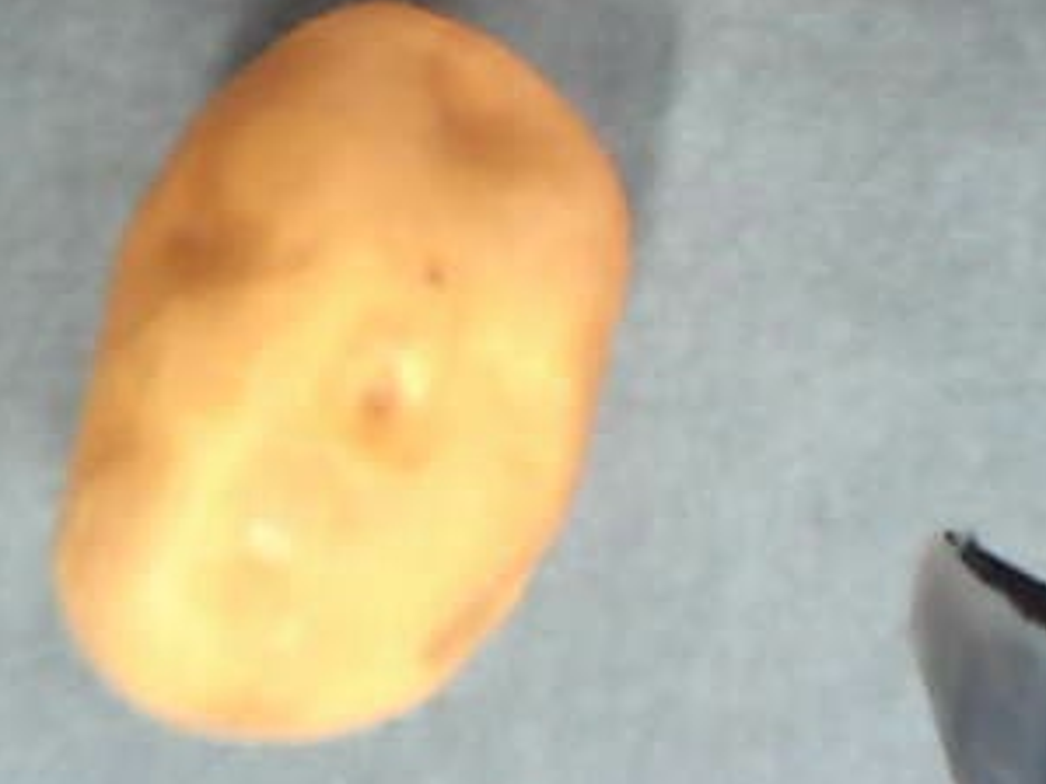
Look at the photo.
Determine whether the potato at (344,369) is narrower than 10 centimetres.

Yes.

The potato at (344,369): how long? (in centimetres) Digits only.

9.0

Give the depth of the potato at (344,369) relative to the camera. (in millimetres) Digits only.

177

